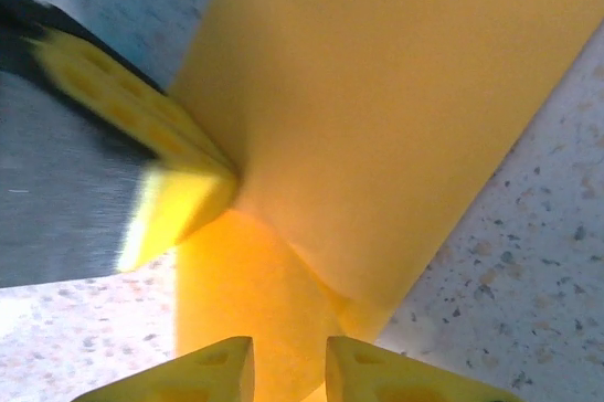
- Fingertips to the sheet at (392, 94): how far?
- 7.1 cm
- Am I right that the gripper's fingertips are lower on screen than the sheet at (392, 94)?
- yes
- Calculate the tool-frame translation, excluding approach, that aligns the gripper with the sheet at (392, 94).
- right 2.7 cm and up 4.6 cm
